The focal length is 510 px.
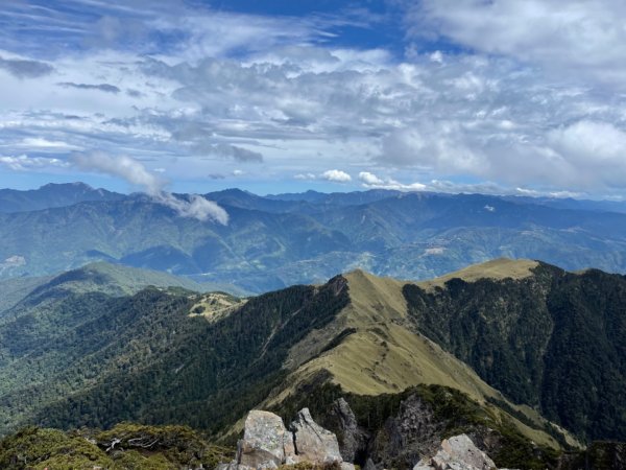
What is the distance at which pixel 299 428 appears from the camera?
79875mm

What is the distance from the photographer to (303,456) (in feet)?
235

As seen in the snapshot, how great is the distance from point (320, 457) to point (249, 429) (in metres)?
11.5

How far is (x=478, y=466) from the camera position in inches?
3000

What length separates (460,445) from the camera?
257ft

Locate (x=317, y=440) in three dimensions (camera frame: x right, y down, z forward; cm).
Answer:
(72, 3136, 7775)

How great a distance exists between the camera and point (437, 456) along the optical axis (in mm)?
66250

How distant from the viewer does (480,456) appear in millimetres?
78188

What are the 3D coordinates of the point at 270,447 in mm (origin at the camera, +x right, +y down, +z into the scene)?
(-5715, 28714, 68750)

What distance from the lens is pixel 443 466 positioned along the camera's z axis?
198 feet

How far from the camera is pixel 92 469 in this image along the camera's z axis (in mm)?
77688

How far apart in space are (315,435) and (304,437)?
7.90 ft

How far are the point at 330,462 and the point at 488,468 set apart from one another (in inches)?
1101

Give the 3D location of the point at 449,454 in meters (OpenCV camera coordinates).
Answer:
(18.80, 30.32, 70.19)

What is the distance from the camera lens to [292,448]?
2840 inches
